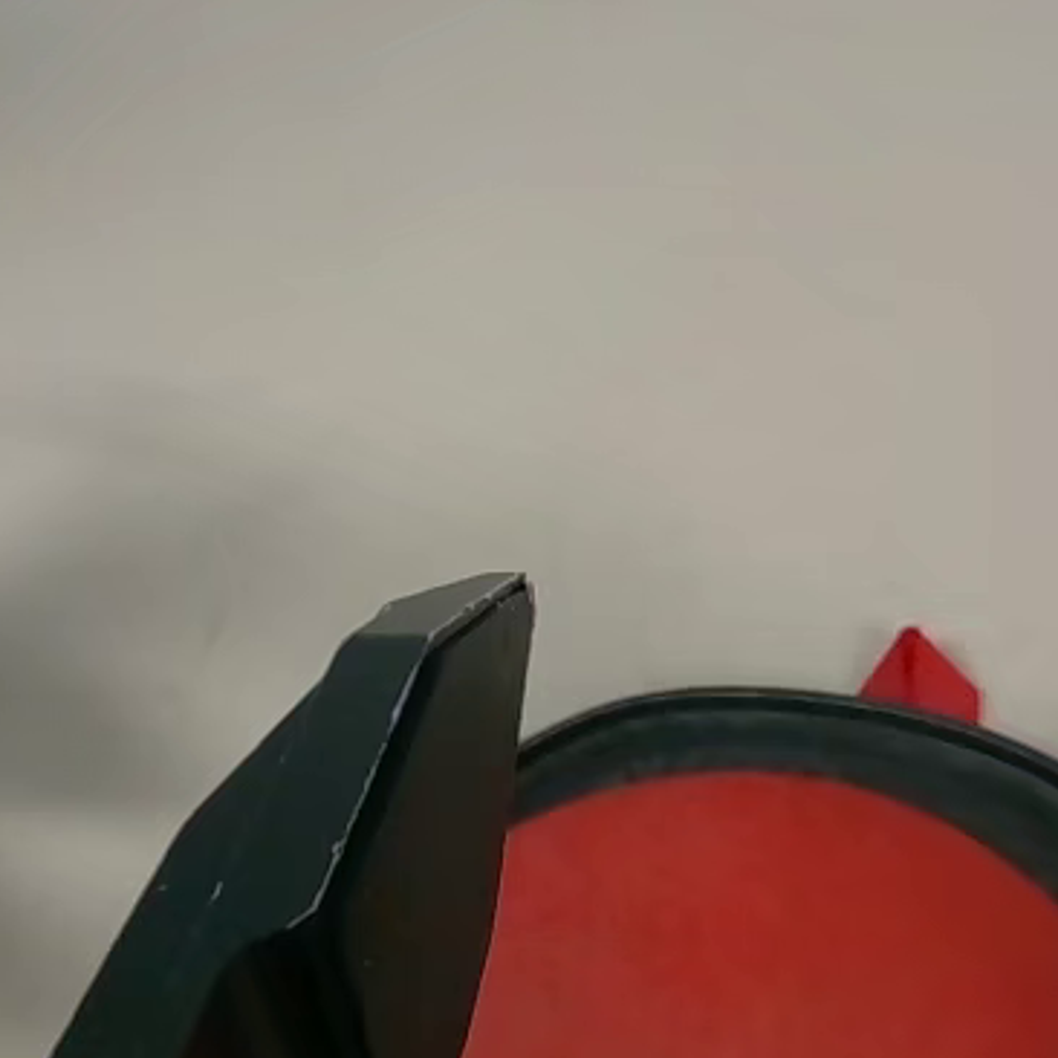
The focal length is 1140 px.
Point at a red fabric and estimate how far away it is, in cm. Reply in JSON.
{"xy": [914, 674], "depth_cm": 20.8}
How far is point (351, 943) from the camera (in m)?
0.06
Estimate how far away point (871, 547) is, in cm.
23.0
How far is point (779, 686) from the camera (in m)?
0.21
